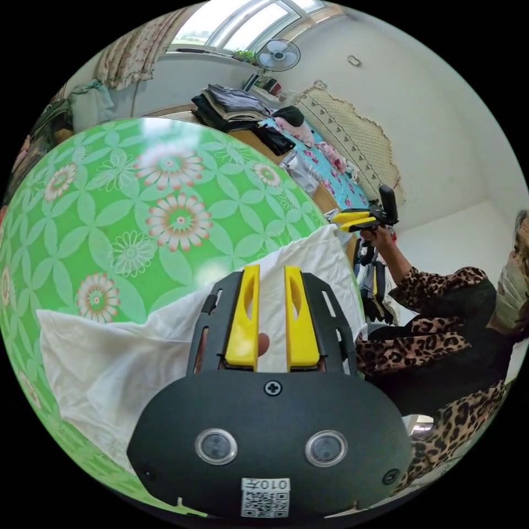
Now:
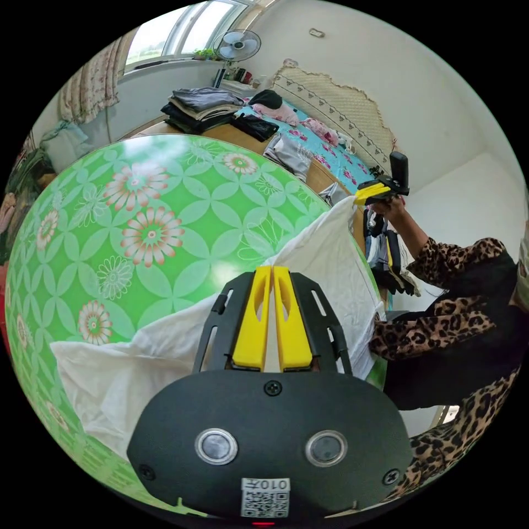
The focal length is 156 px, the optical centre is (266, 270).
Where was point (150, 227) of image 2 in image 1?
[180, 212]
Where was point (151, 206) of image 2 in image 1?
[184, 192]
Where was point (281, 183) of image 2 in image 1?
[298, 201]
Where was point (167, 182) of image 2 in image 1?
[201, 173]
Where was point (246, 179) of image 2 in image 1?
[271, 190]
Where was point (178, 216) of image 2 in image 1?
[209, 209]
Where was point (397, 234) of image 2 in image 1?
[384, 266]
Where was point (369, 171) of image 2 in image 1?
[368, 202]
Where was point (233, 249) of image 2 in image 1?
[254, 252]
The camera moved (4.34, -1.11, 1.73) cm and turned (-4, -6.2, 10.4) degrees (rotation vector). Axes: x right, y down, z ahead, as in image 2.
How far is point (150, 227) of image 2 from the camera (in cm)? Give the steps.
In image 1: (180, 212)
Lens distortion: too large to triangulate
Depth by eye ≈ 15.9 cm
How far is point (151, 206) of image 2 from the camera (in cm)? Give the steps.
In image 1: (184, 192)
Lens distortion: too large to triangulate
Depth by eye ≈ 16.4 cm
